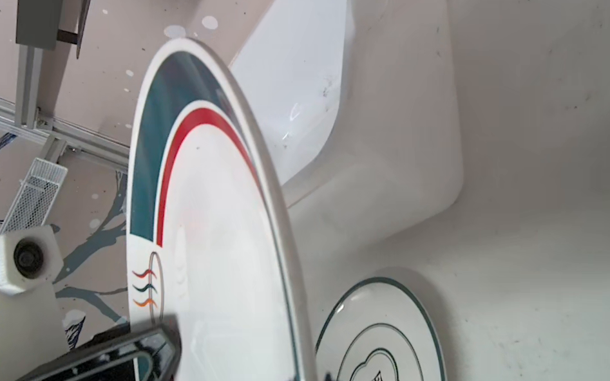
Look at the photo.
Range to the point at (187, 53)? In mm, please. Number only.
136
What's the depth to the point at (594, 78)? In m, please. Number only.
0.291
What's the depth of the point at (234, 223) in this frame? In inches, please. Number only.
5.8
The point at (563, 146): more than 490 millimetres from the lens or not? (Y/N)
N
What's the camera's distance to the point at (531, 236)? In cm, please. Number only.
30.0
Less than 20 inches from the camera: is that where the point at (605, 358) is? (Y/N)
Y
